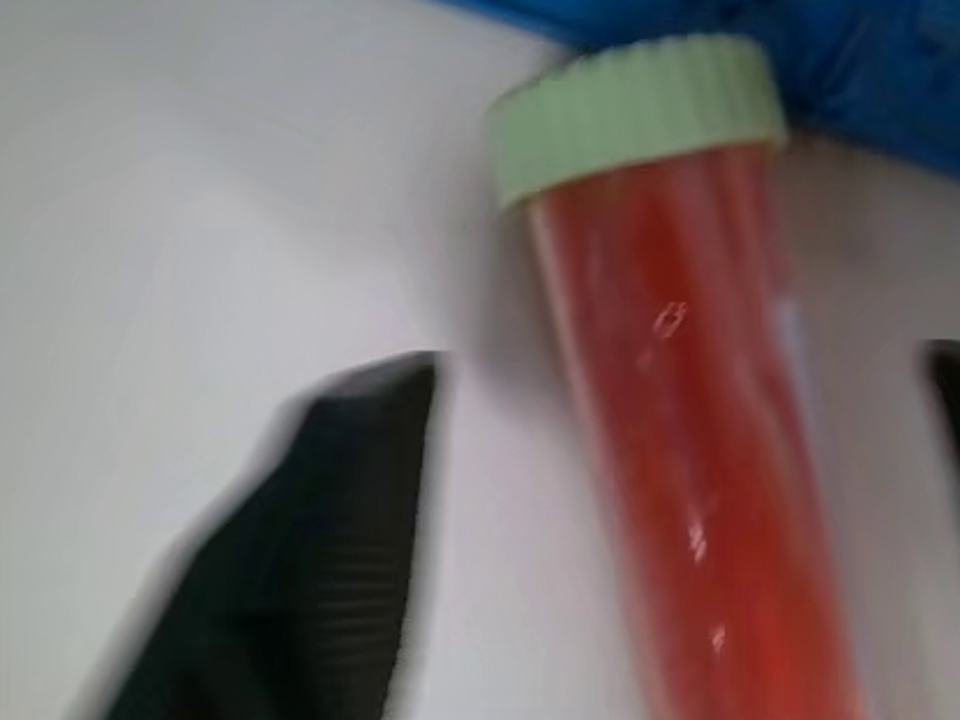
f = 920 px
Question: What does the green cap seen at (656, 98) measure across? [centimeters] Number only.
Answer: 1.3

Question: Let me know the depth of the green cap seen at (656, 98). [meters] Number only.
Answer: 0.104

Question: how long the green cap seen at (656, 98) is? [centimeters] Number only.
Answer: 3.4

